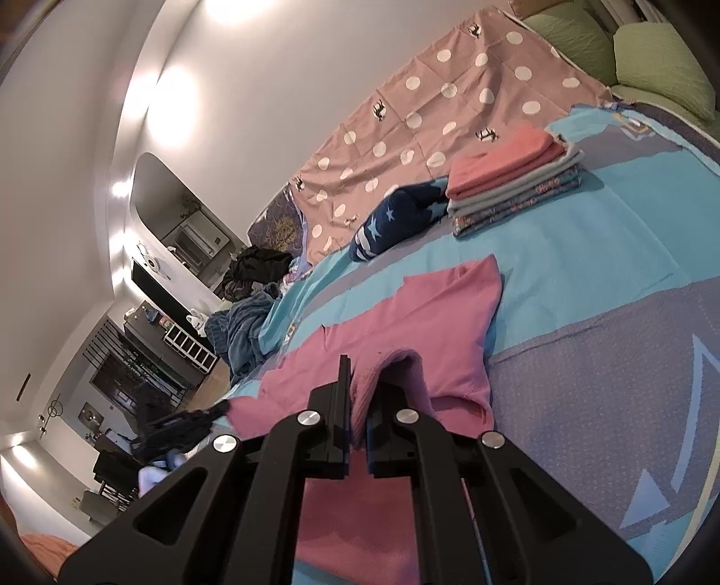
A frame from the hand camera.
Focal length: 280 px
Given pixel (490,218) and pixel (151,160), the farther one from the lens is pixel (151,160).
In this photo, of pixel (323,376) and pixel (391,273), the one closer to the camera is pixel (323,376).
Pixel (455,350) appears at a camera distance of 0.232 metres.
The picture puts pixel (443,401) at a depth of 0.198 metres.
